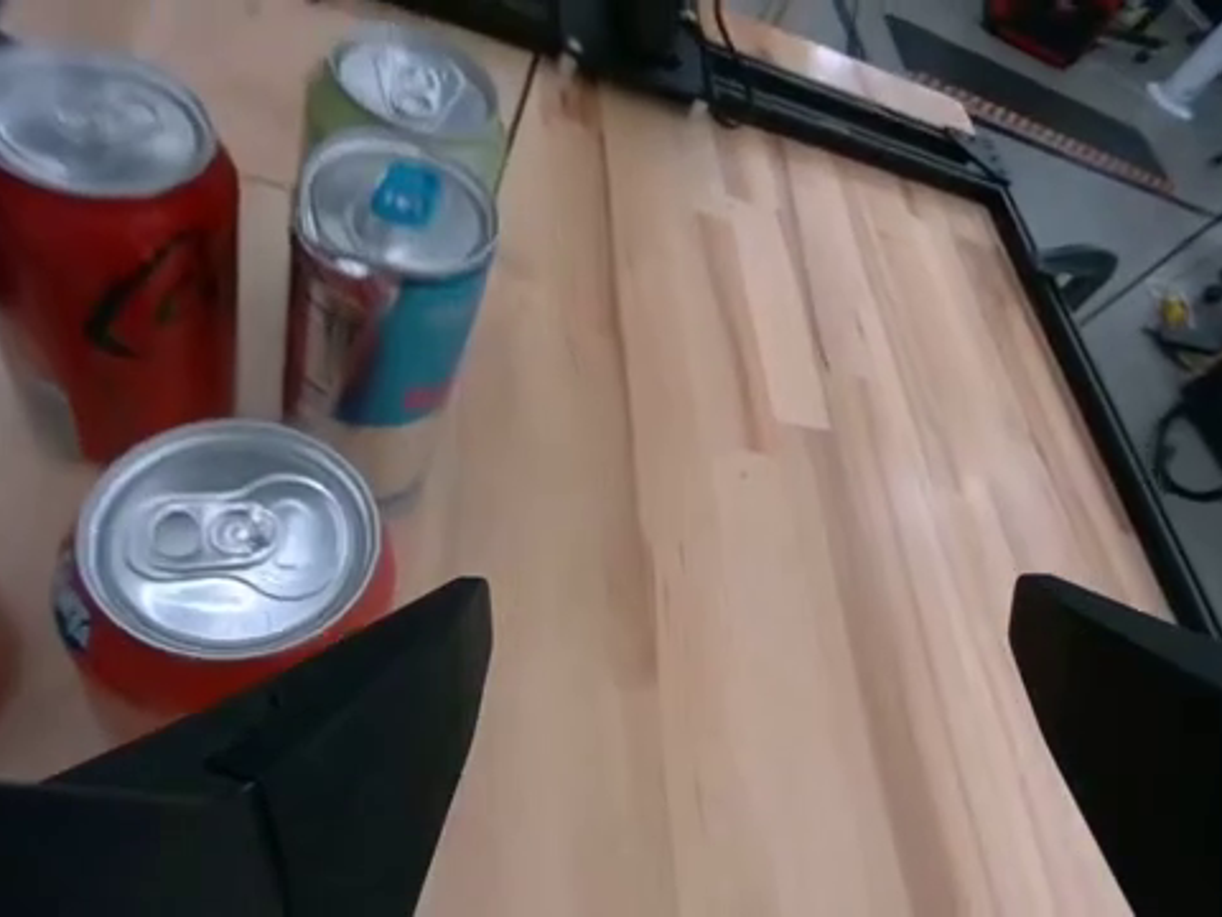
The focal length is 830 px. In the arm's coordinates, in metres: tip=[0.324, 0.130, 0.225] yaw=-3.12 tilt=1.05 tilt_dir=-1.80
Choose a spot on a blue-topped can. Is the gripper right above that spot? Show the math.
Blue-topped can: at (393, 205)
Spot straight below the gripper: (441, 893)
Gap right in the image ≈ -0.066 m
Gap up in the image ≈ 0.134 m
Image right, in the arm's axes = (cos(yaw), sin(yaw)) = (cos(-3.12), sin(-3.12)) = (-1.000, -0.022)
Image up, in the arm's axes = (-sin(yaw), cos(yaw)) = (0.022, -1.000)
Move = gap right × image right + gap up × image up = -0.066 × (-1.000, -0.022) + 0.134 × (0.022, -1.000) = (0.069, -0.133) m
New position = tip + move = (0.324, 0.130) + (0.069, -0.133) = (0.393, -0.003) m
Length of the move = √(0.069² + (-0.133)²) = 0.150 m
Lined up (within 0.02 m)? 0.150 ≥ 0.02, so no
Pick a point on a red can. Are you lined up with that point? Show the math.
Red can: at (87, 174)
Spot straight below the gripper: (441, 893)
Gap right in the image ≈ -0.136 m
Gap up in the image ≈ 0.126 m
Image right, in the arm's axes = (cos(yaw), sin(yaw)) = (cos(-3.12), sin(-3.12)) = (-1.000, -0.022)
Image up, in the arm's axes = (-sin(yaw), cos(yaw)) = (0.022, -1.000)
Move = gap right × image right + gap up × image up = -0.136 × (-1.000, -0.022) + 0.126 × (0.022, -1.000) = (0.139, -0.123) m
New position = tip + move = (0.324, 0.130) + (0.139, -0.123) = (0.463, 0.007) m
Length of the move = √(0.139² + (-0.123)²) = 0.186 m
Lined up (within 0.02 m)? 0.186 ≥ 0.02, so no
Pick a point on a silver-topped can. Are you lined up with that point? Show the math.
Silver-topped can: at (222, 571)
Spot straight below the gripper: (441, 893)
Gap right in the image ≈ -0.076 m
Gap up in the image ≈ 0.029 m
Image right, in the arm's axes = (cos(yaw), sin(yaw)) = (cos(-3.12), sin(-3.12)) = (-1.000, -0.022)
Image up, in the arm's axes = (-sin(yaw), cos(yaw)) = (0.022, -1.000)
Move = gap right × image right + gap up × image up = -0.076 × (-1.000, -0.022) + 0.029 × (0.022, -1.000) = (0.077, -0.027) m
New position = tip + move = (0.324, 0.130) + (0.077, -0.027) = (0.401, 0.103) m
Length of the move = √(0.077² + (-0.027)²) = 0.082 m
Lined up (within 0.02 m)? 0.082 ≥ 0.02, so no
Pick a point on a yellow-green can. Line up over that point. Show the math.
Yellow-green can: at (398, 80)
Spot straight below the gripper: (441, 893)
Gap right in the image ≈ -0.078 m
Gap up in the image ≈ 0.206 m
Image right, in the arm's axes = (cos(yaw), sin(yaw)) = (cos(-3.12), sin(-3.12)) = (-1.000, -0.022)
Image up, in the arm's axes = (-sin(yaw), cos(yaw)) = (0.022, -1.000)
Move = gap right × image right + gap up × image up = -0.078 × (-1.000, -0.022) + 0.206 × (0.022, -1.000) = (0.083, -0.204) m
New position = tip + move = (0.324, 0.130) + (0.083, -0.204) = (0.407, -0.074) m
Length of the move = √(0.083² + (-0.204)²) = 0.220 m
Lined up before the move (within 0.02 m)? 0.220 ≥ 0.02, so no
